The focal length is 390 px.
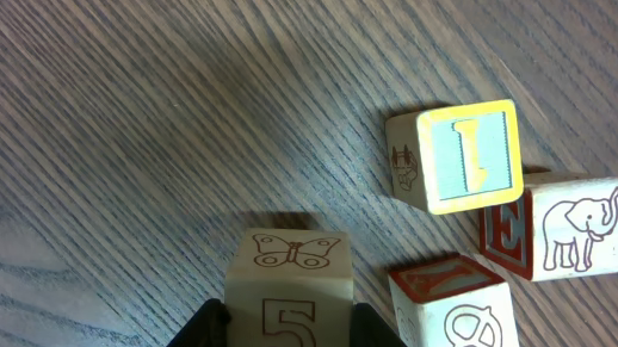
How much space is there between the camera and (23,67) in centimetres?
12.4

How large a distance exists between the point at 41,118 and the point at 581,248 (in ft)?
0.577

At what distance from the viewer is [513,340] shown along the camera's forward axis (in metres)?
0.117

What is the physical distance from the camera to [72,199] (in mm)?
129

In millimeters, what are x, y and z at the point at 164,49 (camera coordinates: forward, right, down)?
(128, -49, -41)

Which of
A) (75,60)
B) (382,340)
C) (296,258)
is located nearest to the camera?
(382,340)

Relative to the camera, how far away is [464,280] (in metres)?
0.122

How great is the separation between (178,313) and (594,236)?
0.137 m

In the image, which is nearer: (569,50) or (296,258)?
(296,258)

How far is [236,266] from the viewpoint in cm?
9.0

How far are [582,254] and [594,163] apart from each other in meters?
0.049

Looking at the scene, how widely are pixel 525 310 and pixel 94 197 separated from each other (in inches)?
6.47

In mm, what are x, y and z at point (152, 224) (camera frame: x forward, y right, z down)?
(132, -54, 18)

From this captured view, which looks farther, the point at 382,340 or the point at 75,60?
the point at 75,60

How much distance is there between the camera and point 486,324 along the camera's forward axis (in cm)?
11.5

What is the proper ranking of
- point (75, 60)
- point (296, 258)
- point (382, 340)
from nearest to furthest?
point (382, 340) < point (296, 258) < point (75, 60)

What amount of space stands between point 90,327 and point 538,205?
0.152m

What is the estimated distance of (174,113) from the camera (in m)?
0.130

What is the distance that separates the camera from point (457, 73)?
0.459ft

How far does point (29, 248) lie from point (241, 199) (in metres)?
0.074

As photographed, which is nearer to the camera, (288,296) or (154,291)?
(288,296)

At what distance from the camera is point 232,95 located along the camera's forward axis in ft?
0.433

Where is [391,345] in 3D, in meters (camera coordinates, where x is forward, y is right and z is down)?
(0.071, 0.015, 0.032)
